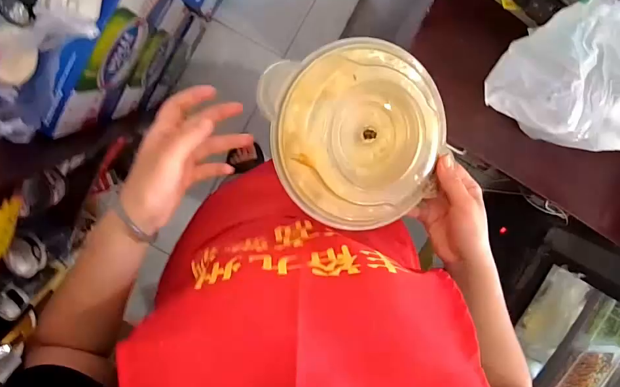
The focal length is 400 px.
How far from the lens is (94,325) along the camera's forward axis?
12.90 inches

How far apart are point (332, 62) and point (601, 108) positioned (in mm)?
398

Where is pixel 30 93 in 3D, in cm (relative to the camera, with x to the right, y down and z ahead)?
(-37.8, -11.4, 43.4)

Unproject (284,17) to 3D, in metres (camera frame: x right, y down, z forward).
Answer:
(-0.079, -0.565, 1.205)

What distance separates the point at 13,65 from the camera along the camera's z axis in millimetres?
373

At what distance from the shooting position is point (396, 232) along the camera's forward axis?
562 mm

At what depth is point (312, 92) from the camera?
329 millimetres

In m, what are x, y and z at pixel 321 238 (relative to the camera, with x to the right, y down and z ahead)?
(0.012, 0.045, 0.397)

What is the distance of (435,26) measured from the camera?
57.1 cm

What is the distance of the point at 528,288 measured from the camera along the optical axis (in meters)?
1.192

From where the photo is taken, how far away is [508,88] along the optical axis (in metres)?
0.470

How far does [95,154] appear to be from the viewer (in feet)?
2.239

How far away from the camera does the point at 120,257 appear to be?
339mm
